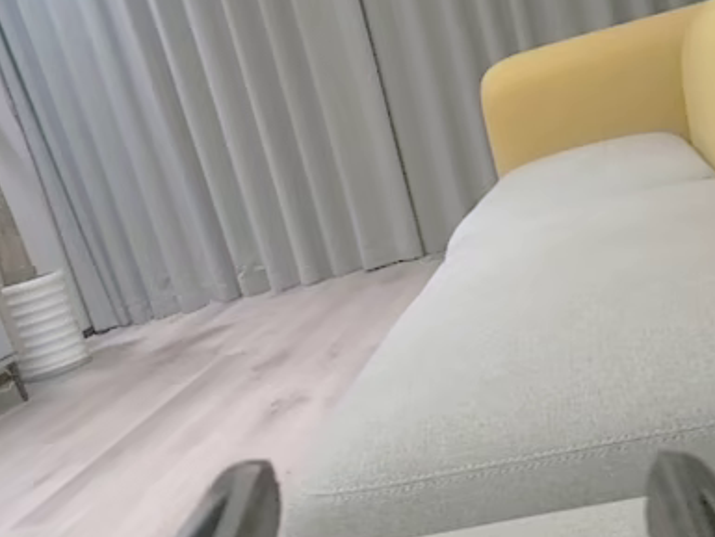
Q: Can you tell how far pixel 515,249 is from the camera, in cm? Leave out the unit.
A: 132.9
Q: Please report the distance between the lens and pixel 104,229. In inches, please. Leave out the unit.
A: 173.0
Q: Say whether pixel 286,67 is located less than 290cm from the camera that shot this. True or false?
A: false
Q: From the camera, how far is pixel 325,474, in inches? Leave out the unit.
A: 29.3
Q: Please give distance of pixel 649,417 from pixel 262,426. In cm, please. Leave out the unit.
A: 158.5
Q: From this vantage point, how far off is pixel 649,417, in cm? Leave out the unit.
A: 65.2
